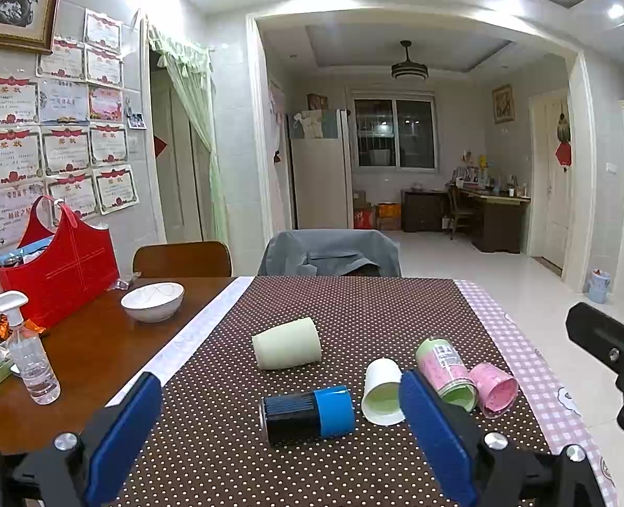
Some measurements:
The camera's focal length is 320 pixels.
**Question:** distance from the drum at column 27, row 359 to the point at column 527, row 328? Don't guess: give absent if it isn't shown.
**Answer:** absent

**Question:** Please identify which of the point at column 87, row 184 and the point at column 204, row 73 is nearest the camera.
**Answer:** The point at column 87, row 184 is nearer the lens.

**Question:** the depth at the point at column 418, row 408?
**Answer:** It's 9.5 centimeters away.

**Question:** Point to a spray bottle. Don't guess: give absent if it isn't shown.
**Answer:** column 28, row 350

**Question:** quick q: the pale green cup at column 287, row 342 under 70 centimeters from the cam? True or false? Don't guess: give absent if it isn't shown.
**Answer:** True

**Question:** Locate a white cup with one point. Don't guess: give absent if it isn't shown.
**Answer:** column 382, row 392

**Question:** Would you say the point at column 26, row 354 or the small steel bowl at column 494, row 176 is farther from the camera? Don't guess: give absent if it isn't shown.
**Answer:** absent

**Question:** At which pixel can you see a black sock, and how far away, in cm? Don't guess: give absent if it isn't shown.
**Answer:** absent

